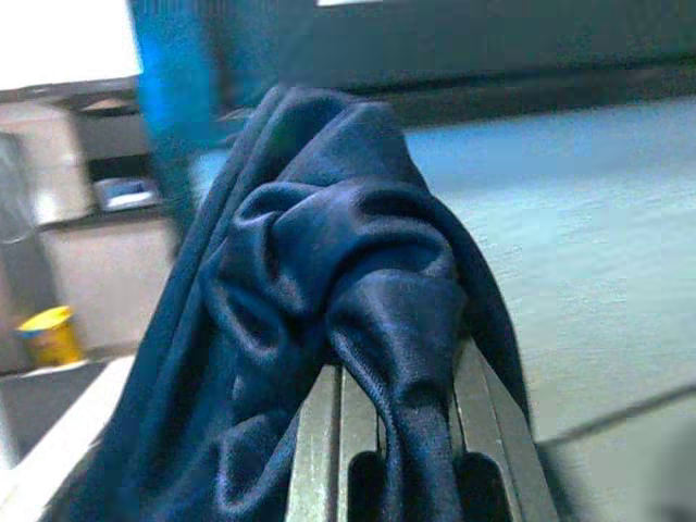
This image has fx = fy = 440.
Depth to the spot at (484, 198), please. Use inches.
14.3 inches

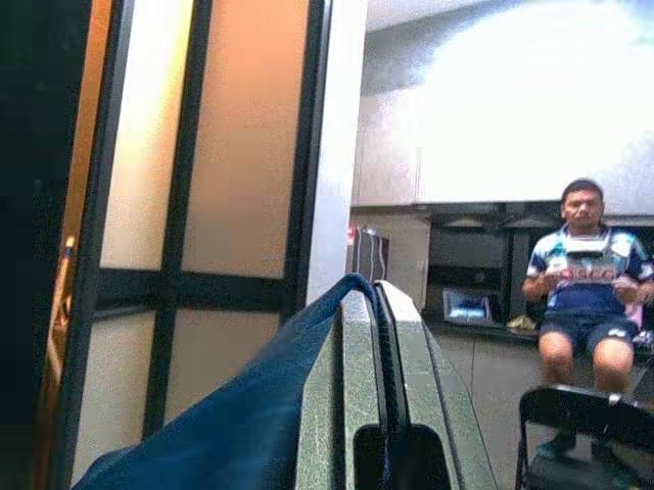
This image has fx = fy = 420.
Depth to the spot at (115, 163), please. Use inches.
29.3 inches

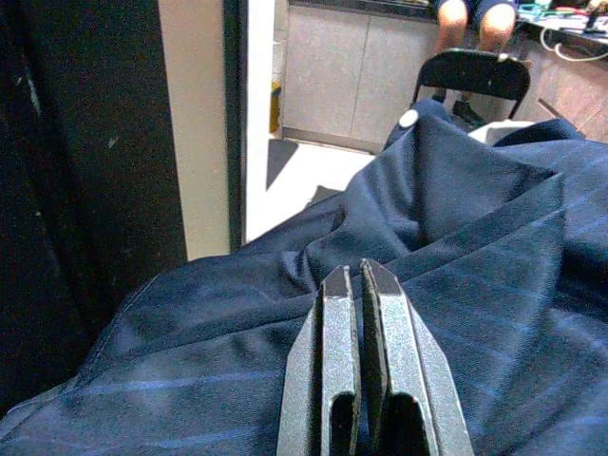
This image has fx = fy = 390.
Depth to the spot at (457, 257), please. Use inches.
4.9 inches

